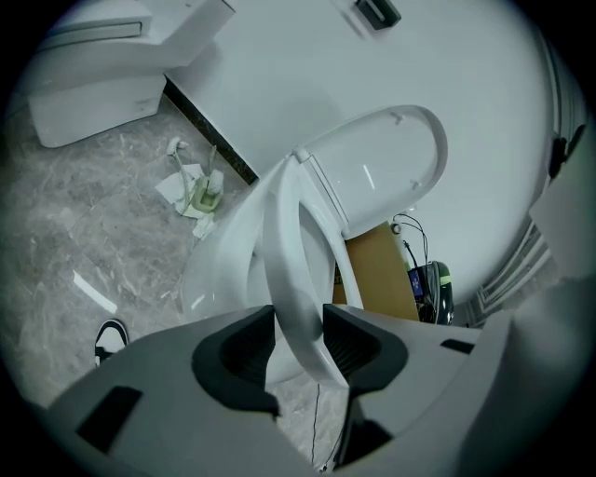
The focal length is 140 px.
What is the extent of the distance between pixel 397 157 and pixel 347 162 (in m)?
0.187

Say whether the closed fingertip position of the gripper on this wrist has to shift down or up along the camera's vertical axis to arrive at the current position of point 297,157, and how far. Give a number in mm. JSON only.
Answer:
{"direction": "up", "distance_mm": 299}

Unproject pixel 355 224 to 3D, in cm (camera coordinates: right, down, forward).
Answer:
(24.1, -5.9, 55.6)

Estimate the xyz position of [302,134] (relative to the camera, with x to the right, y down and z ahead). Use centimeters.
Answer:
(2.7, -52.6, 61.9)

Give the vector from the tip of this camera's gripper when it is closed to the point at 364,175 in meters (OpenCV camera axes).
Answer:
(0.234, -0.278, 0.341)

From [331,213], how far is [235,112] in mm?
736

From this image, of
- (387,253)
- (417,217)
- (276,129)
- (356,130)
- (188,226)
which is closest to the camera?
(356,130)

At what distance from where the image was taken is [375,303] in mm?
382

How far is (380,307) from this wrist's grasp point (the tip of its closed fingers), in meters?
0.389

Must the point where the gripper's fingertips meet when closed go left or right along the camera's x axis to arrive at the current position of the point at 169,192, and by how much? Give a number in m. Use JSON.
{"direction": "left", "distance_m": 0.556}

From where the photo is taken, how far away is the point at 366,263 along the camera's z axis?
48.3 centimetres

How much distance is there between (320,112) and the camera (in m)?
0.523

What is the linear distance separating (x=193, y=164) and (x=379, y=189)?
2.858 ft

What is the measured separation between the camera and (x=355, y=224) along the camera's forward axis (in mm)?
556

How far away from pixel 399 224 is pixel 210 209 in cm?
84.5

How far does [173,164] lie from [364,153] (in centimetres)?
81.0

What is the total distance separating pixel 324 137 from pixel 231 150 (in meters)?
0.629

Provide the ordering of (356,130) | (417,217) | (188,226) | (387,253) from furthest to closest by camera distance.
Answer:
(417,217) > (188,226) > (387,253) > (356,130)

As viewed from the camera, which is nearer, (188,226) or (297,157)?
(297,157)

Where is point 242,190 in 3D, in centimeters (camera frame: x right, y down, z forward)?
(-34.4, -30.4, 83.8)

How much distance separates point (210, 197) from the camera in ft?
1.816

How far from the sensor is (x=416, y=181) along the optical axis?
0.433m

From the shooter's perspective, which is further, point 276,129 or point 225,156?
point 225,156

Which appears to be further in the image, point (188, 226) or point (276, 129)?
point (276, 129)

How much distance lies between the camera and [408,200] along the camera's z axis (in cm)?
46.5

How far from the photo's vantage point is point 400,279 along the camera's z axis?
0.381 metres

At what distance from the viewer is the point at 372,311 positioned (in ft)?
1.221
